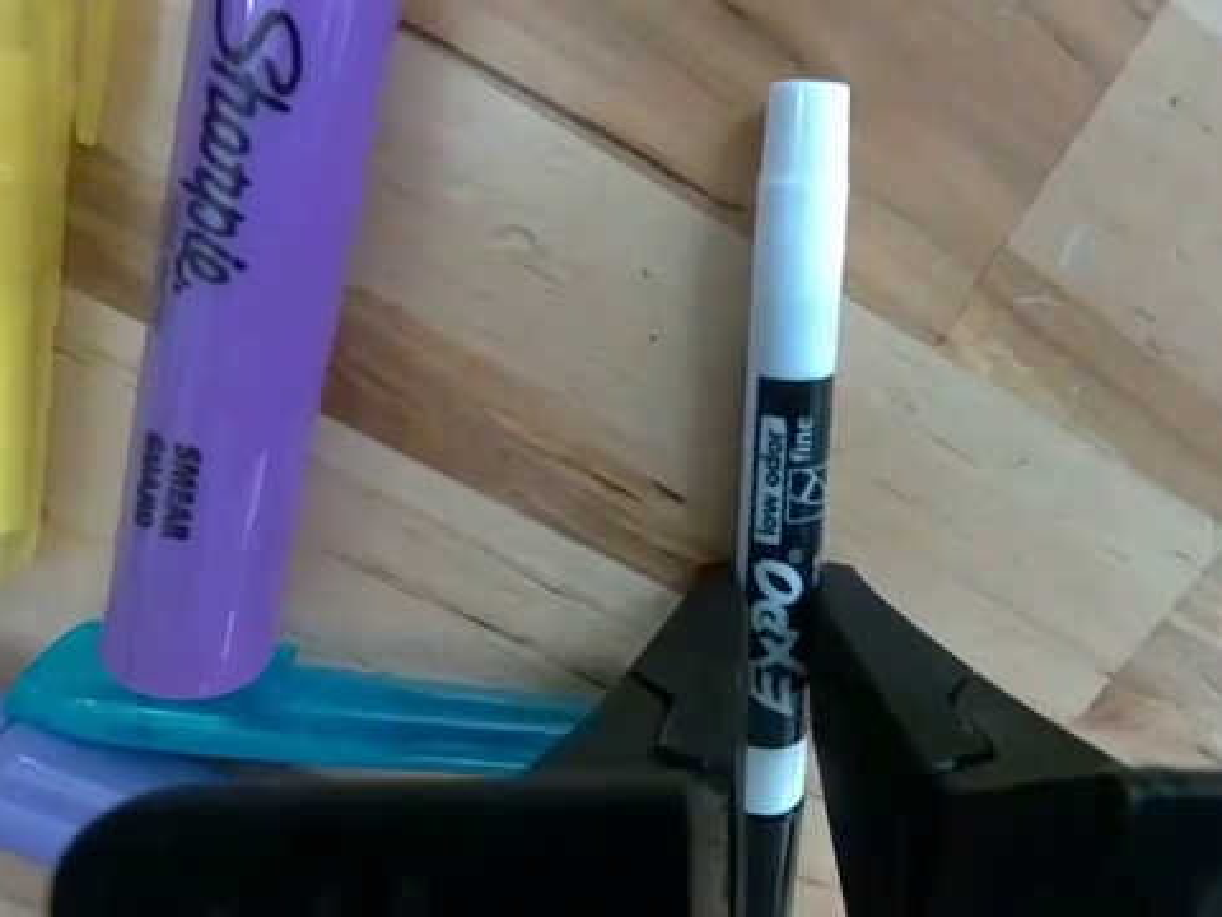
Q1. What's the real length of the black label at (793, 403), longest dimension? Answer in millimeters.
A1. 43 millimeters

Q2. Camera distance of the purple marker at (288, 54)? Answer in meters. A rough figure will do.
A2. 0.07 meters

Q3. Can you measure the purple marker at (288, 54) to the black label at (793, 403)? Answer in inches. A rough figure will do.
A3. 2 inches

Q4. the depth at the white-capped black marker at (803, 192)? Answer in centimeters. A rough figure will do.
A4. 8 centimeters

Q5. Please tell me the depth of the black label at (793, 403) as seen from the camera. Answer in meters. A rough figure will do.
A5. 0.09 meters

